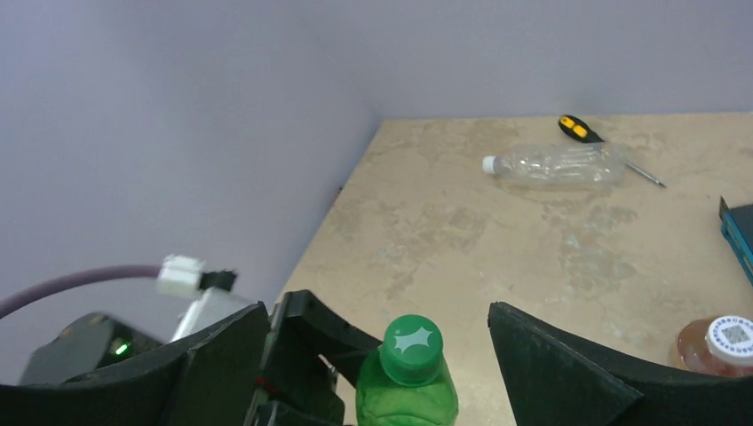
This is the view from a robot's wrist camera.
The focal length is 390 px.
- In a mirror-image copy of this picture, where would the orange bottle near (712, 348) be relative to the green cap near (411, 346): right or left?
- Left
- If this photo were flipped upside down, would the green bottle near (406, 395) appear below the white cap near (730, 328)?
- No
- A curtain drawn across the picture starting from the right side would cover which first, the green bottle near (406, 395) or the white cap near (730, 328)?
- The white cap
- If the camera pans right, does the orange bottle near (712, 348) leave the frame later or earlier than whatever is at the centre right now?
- Later
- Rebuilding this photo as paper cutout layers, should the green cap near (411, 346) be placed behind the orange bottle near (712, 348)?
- No
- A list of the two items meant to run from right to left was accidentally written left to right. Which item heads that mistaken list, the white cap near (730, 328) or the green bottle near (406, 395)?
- The green bottle
